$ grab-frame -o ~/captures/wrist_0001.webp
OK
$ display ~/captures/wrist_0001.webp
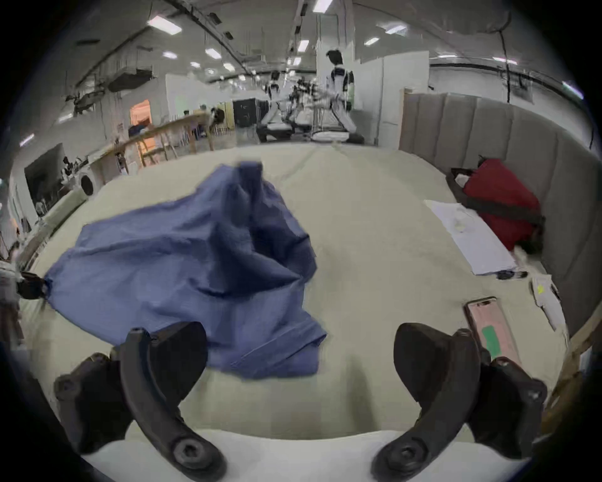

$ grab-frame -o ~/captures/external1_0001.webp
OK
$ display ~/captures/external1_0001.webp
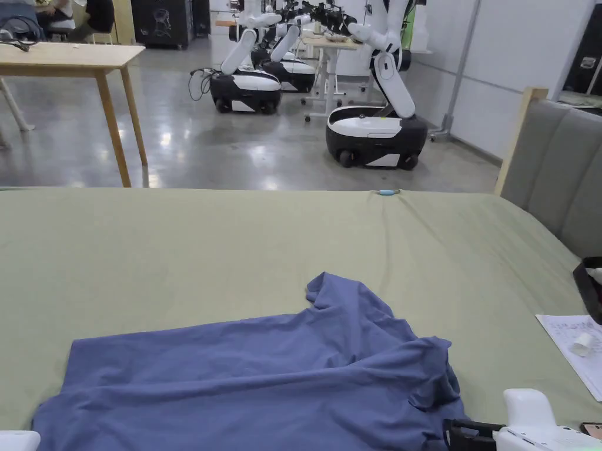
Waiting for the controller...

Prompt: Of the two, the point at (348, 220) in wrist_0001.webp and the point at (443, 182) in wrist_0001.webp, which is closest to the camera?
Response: point at (348, 220) in wrist_0001.webp

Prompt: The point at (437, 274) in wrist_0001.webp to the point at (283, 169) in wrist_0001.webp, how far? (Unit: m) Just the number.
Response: 0.427

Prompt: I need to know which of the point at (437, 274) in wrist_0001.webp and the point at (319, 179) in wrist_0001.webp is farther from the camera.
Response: point at (319, 179) in wrist_0001.webp

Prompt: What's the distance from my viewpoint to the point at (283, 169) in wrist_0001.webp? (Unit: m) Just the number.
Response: 0.459

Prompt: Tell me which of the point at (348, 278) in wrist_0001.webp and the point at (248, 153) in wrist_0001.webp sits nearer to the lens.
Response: point at (348, 278) in wrist_0001.webp

